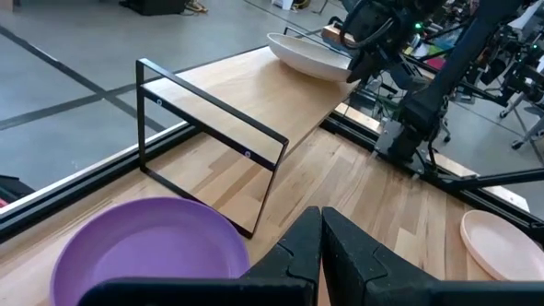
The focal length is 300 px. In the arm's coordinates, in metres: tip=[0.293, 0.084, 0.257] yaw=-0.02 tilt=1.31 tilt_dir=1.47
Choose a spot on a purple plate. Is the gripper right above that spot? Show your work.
Purple plate: pixel (138, 258)
Going straight down, the gripper lands: below the picture
Offset right in the picture ≈ -0.124 m
Offset up in the picture ≈ 0.141 m
Picture right, in the arm's axes = (cos(yaw), sin(yaw)) = (cos(-0.02), sin(-0.02)) = (1.000, -0.020)
Picture up, in the arm's axes = (-sin(yaw), cos(yaw)) = (0.020, 1.000)
Move = offset right · picture right + offset up · picture up = -0.124 · (1.000, -0.020) + 0.141 · (0.020, 1.000) = (-0.121, 0.143) m
New position = tip + move = (0.293, 0.084) + (-0.121, 0.143) = (0.172, 0.227) m
Distance to move = √((-0.121)² + 0.143²) = 0.187 m
Lined up (within 0.02 m)? 0.187 ≥ 0.02, so no
